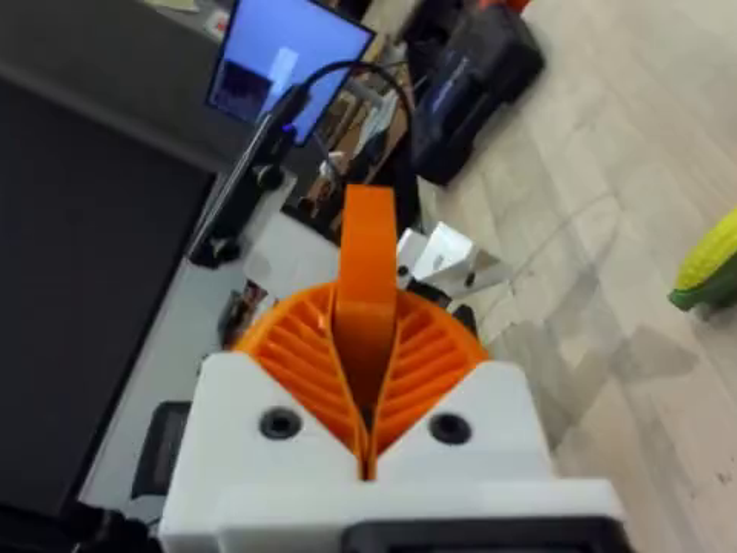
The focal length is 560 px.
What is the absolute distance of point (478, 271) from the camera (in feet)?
1.14

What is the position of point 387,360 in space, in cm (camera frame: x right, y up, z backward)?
(0.6, -2.6, -17.7)

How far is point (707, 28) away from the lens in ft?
1.60

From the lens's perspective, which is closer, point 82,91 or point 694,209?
point 694,209

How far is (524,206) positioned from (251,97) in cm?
139.0

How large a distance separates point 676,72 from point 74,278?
2.62 metres

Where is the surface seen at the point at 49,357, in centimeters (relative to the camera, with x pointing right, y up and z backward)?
(-129.3, -32.8, -223.4)

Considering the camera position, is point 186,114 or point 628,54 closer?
point 628,54

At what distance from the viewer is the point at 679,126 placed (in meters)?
0.47

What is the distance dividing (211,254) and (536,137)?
16.94 inches

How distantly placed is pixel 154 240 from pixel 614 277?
2.84 meters

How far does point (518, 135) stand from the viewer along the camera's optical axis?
2.322 ft

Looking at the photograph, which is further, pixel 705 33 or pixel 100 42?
pixel 100 42

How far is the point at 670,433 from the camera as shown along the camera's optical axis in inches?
14.37

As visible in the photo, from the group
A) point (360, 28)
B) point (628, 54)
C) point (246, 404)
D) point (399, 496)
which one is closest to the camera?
point (399, 496)

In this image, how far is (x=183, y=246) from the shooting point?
9.985ft

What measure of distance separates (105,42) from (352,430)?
3.57m

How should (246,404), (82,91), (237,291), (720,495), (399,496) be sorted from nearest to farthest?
(399,496) < (246,404) < (720,495) < (237,291) < (82,91)

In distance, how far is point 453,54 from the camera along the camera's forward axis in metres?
0.88

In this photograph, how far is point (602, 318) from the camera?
457 millimetres

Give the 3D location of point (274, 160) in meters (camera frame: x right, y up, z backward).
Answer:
(-0.069, 0.084, -0.405)

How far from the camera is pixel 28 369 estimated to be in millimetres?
2154

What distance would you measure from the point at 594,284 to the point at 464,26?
60.0 cm
